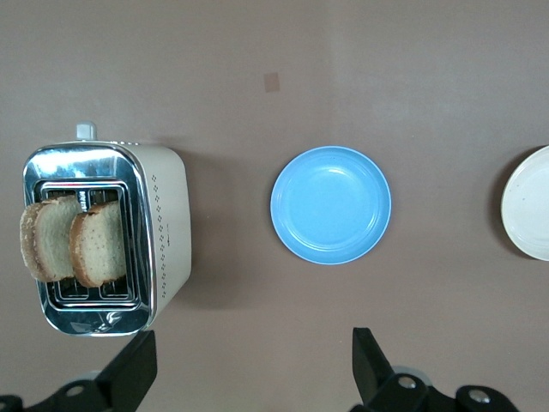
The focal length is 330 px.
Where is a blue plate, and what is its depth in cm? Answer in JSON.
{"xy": [330, 199], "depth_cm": 56.2}
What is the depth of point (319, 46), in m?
0.531
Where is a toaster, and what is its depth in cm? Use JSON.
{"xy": [143, 176], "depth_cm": 40.1}
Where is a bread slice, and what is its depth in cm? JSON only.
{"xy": [98, 257], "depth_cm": 39.6}
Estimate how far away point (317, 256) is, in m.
0.572
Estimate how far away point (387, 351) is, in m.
0.615
